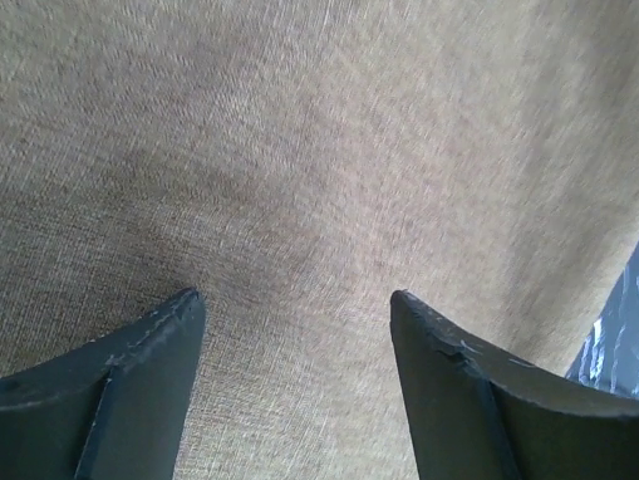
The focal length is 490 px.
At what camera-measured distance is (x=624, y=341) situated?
370 millimetres

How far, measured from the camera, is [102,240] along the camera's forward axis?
13.2 cm

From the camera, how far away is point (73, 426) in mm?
66

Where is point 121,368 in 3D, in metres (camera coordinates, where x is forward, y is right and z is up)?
(0.085, -0.035, -0.023)

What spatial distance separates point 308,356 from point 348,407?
3.4cm

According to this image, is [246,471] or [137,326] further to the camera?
[246,471]

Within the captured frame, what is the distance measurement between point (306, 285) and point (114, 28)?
10.2 centimetres

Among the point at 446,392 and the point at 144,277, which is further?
the point at 144,277

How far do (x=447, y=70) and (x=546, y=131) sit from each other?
8.6 centimetres

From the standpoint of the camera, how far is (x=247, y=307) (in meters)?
0.164

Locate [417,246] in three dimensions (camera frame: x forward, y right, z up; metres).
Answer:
(0.213, 0.042, -0.003)

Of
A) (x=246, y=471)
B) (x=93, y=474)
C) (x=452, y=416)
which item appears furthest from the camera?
(x=246, y=471)

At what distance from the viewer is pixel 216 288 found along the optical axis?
156 millimetres

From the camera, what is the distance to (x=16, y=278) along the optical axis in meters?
0.121

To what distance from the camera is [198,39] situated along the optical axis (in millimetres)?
142

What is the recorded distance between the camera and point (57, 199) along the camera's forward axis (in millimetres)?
124

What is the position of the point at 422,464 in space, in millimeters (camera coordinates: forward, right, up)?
(117, 24, -53)

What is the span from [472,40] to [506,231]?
95mm

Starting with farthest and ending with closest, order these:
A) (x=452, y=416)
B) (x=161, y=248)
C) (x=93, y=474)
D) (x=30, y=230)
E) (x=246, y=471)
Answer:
(x=246, y=471), (x=161, y=248), (x=30, y=230), (x=452, y=416), (x=93, y=474)

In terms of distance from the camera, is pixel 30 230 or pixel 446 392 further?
pixel 30 230

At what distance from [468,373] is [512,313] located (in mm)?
195

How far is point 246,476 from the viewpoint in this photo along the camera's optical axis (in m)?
0.172

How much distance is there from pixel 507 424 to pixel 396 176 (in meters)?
0.137
